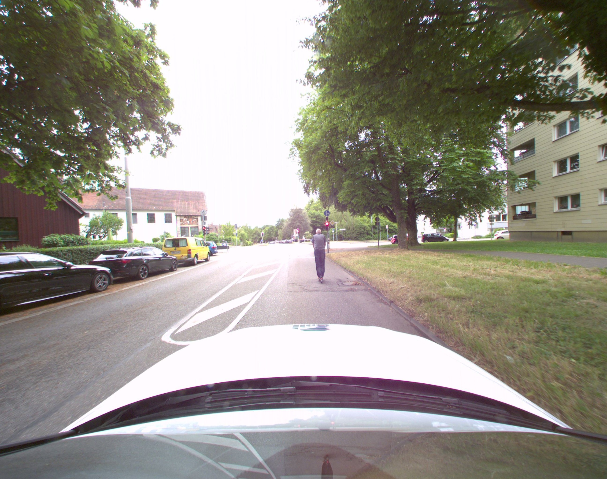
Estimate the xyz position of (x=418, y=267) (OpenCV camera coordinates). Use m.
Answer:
(3.94, 1.02, 8.08)

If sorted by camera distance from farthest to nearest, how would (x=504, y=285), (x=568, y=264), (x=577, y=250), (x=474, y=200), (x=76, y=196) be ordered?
1. (x=474, y=200)
2. (x=577, y=250)
3. (x=76, y=196)
4. (x=568, y=264)
5. (x=504, y=285)

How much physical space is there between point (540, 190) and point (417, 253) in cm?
1493

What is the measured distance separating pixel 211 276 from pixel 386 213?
61.6 ft

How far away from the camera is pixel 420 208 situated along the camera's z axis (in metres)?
25.7

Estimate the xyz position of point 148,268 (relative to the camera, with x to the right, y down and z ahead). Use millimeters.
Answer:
(-7378, 1390, 10534)

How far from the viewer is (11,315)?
528cm

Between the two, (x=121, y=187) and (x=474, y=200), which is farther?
(x=474, y=200)

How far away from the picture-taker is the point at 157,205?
5122 centimetres

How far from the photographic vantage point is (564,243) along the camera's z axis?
13971 millimetres

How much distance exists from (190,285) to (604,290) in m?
10.6

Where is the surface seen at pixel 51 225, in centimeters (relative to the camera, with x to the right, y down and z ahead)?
(-1640, -80, 1453)

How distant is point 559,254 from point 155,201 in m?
62.9

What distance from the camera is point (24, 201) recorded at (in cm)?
1371

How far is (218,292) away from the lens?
22.2ft

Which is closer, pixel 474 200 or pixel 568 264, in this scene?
pixel 568 264

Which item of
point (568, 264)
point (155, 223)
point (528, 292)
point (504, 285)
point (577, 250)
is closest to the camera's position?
point (528, 292)

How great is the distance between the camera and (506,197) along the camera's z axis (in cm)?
2494

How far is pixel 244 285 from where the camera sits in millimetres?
7576

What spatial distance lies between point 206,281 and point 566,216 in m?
23.7

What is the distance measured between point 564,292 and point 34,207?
2395cm

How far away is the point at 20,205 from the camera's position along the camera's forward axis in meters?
13.6
